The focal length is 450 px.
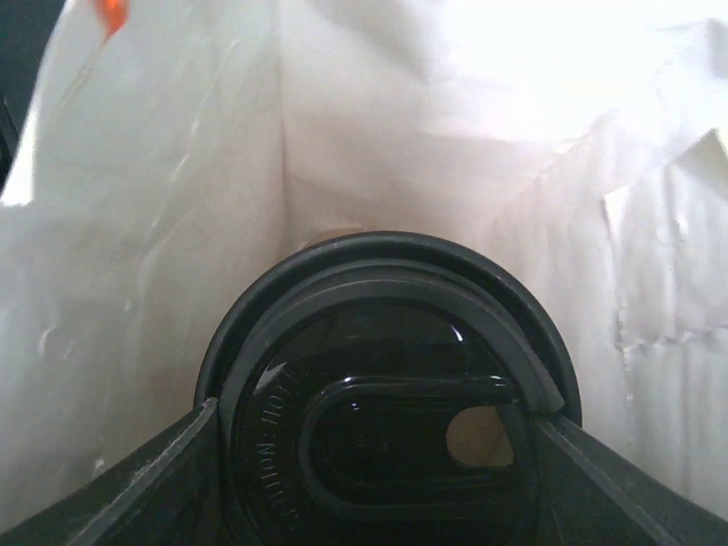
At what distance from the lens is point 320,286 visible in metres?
0.10

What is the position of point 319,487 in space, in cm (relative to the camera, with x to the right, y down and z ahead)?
(-0.8, 4.4, 9.1)

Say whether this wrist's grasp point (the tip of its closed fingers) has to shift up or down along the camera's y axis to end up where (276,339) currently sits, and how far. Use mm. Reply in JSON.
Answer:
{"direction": "up", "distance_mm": 20}

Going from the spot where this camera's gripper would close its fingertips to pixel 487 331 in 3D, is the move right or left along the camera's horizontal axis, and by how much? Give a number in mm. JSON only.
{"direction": "right", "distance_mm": 23}

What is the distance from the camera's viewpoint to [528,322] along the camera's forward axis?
0.337ft

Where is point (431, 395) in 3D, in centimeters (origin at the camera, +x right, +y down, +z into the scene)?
(1.5, 2.5, 9.1)

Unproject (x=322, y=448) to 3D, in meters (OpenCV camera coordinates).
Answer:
(-0.008, 0.036, 0.093)

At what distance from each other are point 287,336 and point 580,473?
5.7 centimetres

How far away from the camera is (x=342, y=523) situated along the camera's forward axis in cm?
9.1

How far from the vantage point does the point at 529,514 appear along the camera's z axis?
0.08 metres

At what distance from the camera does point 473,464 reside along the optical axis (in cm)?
9.3

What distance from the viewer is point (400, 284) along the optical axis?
0.09 meters

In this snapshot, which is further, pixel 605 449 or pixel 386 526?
pixel 386 526

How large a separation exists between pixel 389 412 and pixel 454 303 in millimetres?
26

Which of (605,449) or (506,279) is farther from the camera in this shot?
(506,279)

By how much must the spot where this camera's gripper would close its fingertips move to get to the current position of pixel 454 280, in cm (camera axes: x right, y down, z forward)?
(1.8, -3.2, 0.3)

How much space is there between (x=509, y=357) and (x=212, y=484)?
62 mm

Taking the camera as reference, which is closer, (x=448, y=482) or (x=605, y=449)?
(x=605, y=449)

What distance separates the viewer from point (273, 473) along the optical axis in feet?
0.30

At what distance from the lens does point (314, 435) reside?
9.2 centimetres

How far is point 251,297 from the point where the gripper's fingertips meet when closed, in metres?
0.04

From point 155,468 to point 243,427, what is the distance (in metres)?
0.03

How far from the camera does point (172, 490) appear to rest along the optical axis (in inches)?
2.60
